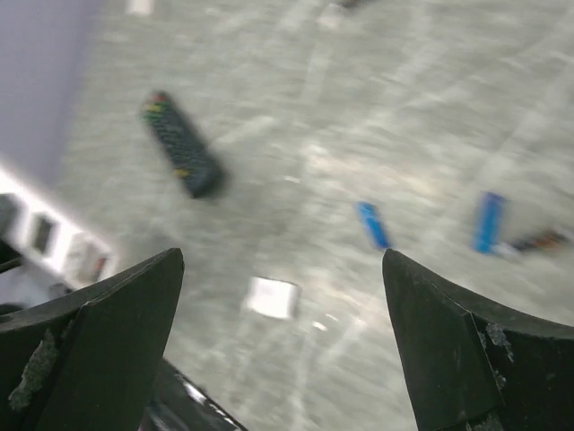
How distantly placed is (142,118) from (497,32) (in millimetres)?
445

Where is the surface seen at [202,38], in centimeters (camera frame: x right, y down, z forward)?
(-11.7, -22.5, 45.1)

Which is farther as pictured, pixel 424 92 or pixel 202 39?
pixel 202 39

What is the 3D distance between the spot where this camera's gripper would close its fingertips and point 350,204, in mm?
178

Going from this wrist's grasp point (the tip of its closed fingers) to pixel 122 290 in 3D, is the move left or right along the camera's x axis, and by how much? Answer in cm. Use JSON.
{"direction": "left", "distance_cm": 4.3}

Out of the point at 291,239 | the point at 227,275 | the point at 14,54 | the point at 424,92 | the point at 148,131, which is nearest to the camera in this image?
the point at 424,92

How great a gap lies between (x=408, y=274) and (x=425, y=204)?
18.2cm

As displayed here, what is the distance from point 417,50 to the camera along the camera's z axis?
29.6cm

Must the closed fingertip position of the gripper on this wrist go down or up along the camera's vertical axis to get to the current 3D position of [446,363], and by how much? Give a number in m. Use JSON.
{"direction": "down", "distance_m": 0.018}

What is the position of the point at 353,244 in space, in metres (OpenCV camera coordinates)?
(0.053, 0.027, 0.310)

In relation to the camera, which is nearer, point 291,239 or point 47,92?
point 291,239

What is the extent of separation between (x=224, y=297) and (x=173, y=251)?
0.260 metres

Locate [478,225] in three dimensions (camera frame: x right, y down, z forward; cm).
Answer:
(13.6, 0.9, 25.7)

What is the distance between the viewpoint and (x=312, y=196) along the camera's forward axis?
1.110 feet

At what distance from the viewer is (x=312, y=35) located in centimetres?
35.7

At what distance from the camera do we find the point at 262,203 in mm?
371

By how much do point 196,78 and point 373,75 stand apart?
0.241 meters

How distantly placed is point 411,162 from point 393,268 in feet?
0.588

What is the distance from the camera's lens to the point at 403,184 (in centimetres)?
29.2

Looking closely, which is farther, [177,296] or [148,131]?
[148,131]

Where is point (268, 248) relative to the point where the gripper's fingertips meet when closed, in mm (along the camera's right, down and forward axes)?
(-20, 17, 212)

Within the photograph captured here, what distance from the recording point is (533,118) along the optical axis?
245mm

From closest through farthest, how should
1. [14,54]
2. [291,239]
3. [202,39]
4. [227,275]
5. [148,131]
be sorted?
1. [291,239]
2. [227,275]
3. [202,39]
4. [148,131]
5. [14,54]

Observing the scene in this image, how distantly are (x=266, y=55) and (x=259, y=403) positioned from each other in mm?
366

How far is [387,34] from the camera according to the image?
31.2cm

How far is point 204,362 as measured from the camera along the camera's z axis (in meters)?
0.394

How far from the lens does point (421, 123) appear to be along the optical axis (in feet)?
0.944
